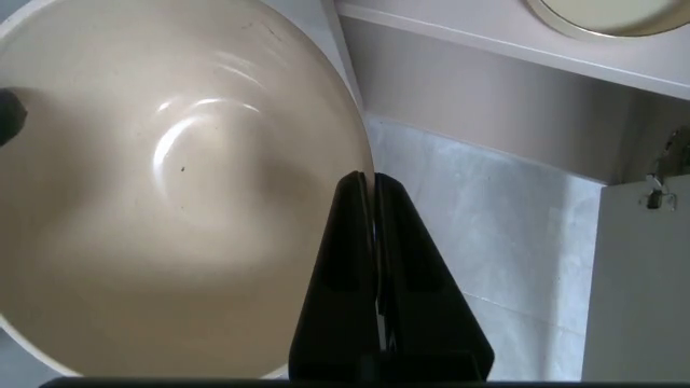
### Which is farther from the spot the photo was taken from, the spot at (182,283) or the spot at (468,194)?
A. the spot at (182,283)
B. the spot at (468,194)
B

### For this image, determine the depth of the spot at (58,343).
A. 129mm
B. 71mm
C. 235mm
A

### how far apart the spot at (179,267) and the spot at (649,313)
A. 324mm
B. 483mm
B

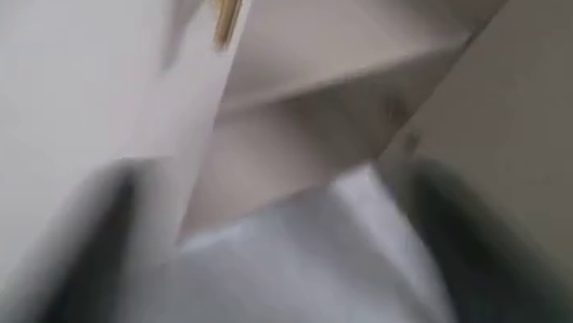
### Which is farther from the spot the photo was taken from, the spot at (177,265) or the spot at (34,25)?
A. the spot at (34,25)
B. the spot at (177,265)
B

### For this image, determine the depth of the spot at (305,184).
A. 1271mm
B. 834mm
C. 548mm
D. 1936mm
B

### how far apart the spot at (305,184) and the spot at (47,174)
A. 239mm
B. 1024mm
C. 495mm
C

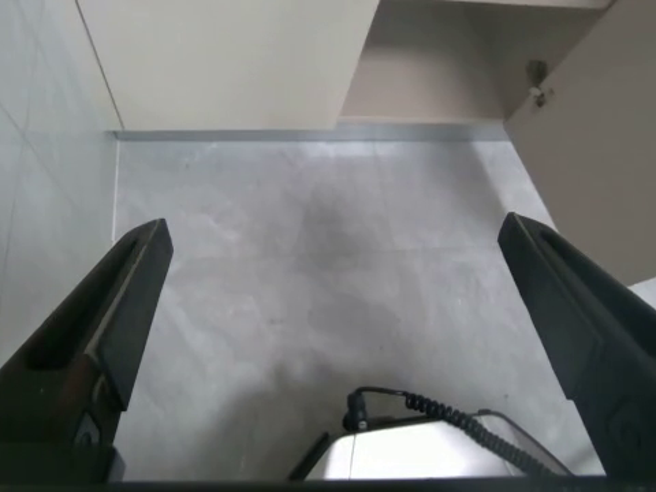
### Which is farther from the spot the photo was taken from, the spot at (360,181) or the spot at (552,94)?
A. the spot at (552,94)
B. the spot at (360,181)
B

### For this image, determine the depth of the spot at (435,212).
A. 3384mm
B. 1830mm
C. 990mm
C

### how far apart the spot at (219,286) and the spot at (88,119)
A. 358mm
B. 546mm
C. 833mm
A

